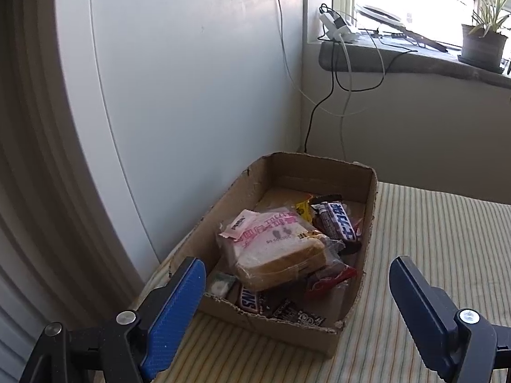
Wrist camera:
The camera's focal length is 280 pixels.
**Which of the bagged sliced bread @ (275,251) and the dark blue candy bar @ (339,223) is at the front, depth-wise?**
the bagged sliced bread

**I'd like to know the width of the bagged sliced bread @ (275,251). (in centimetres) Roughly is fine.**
about 9 centimetres

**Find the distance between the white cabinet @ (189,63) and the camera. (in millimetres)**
about 302 millimetres

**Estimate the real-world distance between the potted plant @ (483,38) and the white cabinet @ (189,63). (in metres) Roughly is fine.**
about 0.71 metres

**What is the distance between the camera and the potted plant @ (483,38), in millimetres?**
about 549 millimetres

